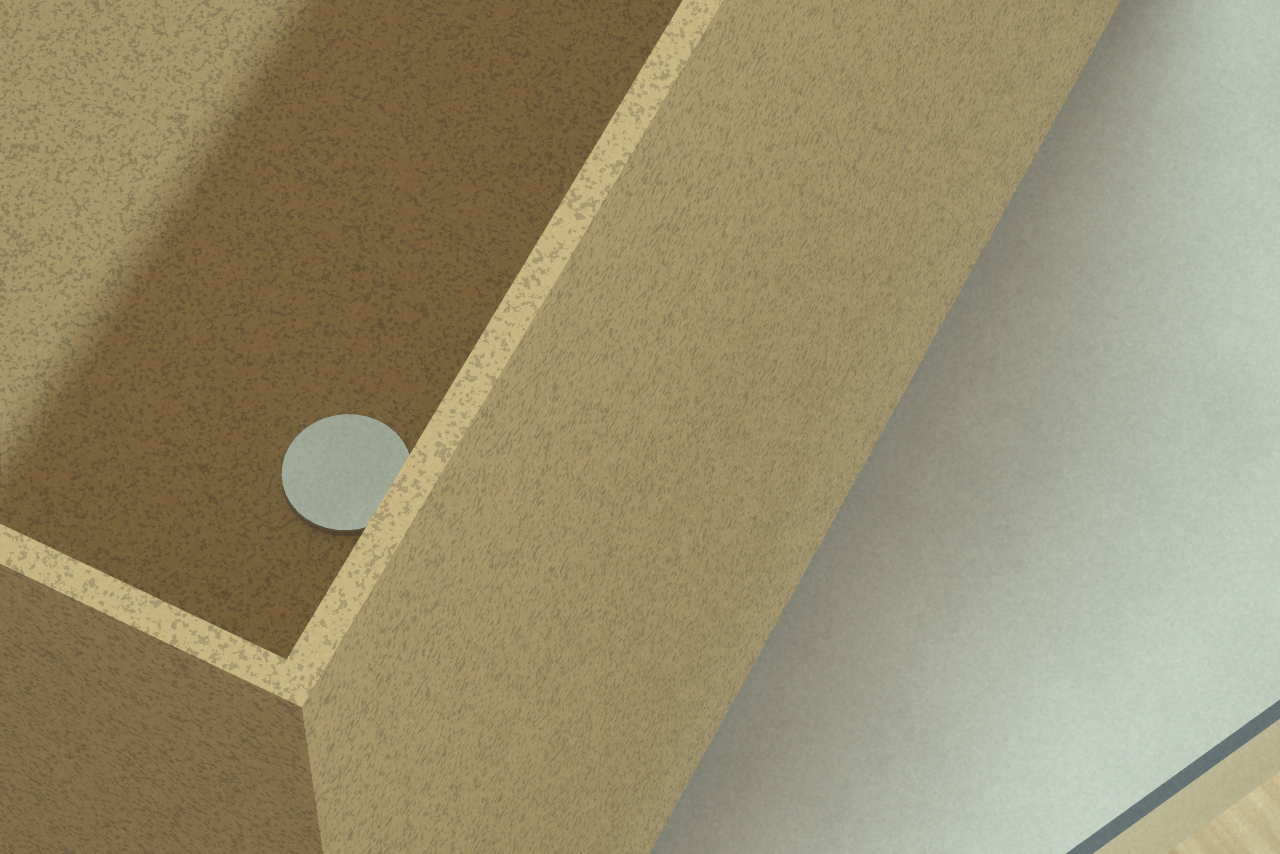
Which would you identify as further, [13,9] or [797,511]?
[13,9]

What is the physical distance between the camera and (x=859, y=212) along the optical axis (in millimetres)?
714

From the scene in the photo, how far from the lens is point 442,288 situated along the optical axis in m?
0.816

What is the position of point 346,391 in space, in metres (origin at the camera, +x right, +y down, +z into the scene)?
(-0.048, -0.006, 0.807)

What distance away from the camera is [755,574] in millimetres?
757

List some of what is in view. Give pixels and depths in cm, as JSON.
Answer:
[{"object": "coin", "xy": [341, 472], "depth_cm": 79.8}]

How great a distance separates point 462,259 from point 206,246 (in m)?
0.042

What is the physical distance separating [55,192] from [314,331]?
0.051m

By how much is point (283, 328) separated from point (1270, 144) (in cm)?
16.7

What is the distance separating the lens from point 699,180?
61.3cm

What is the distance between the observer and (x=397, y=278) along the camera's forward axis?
2.679 ft

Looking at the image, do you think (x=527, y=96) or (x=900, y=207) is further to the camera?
(x=527, y=96)

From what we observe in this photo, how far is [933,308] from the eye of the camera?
2.633 feet

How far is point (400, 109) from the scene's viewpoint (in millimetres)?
831

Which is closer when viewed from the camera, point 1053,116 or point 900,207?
point 900,207

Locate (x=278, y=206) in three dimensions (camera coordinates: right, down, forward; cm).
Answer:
(-6.0, -3.6, 82.3)

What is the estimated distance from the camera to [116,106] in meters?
0.832

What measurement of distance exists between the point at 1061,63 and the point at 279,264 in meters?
0.132
